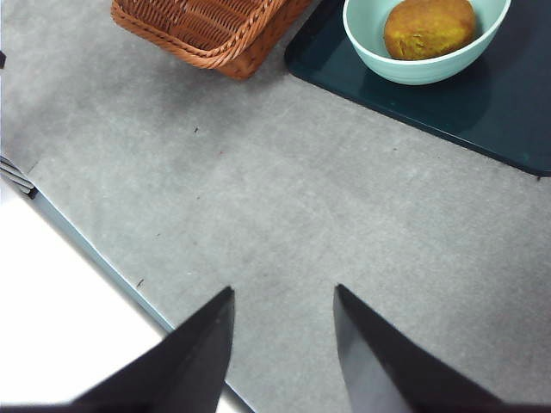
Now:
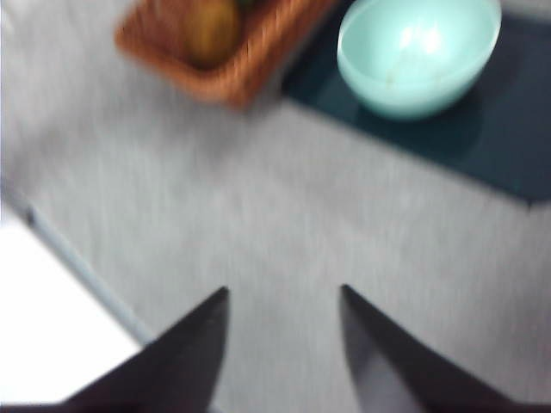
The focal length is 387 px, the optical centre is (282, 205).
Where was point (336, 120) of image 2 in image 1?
[340, 93]
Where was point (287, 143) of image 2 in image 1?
[290, 117]
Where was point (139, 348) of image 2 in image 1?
[141, 322]
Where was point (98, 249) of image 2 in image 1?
[99, 225]
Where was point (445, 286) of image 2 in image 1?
[451, 256]
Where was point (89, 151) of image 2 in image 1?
[89, 128]
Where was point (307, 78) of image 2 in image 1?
[311, 51]
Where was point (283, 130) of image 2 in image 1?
[286, 104]
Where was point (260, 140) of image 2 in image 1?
[262, 115]
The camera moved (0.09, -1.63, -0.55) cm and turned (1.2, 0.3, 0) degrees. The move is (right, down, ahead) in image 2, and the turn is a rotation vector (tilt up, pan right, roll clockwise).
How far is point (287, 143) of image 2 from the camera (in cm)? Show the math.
Same point in image 1: (290, 117)
Lens distortion: small
With the camera's turn undone = (290, 117) rotated by (-1.2, -0.3, 0) degrees = (288, 125)
Disparity in y = 125 - 143 = -18 px
Pixels from centre = 125 - 205 = -80 px
Depth = (focal length * move down - pixels from centre * move ahead) / disparity = (387 * (-1.63) - (-80) * (-0.55)) / (-18) = (-630.81 - 44) / (-18) = -674.81 / (-18) = 37.5 cm
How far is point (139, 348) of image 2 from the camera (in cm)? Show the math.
Same point in image 1: (141, 322)
Lens distortion: small
With the camera's turn undone = (141, 322) rotated by (-1.2, -0.3, 0) degrees = (138, 331)
Disparity in y = 331 - 348 = -17 px
Pixels from centre = 331 - 205 = 126 px
Depth = (focal length * move down - pixels from centre * move ahead) / disparity = (387 * (-1.63) - 126 * (-0.55)) / (-17) = (-630.81 - (-69.3)) / (-17) = -561.51 / (-17) = 33.0 cm
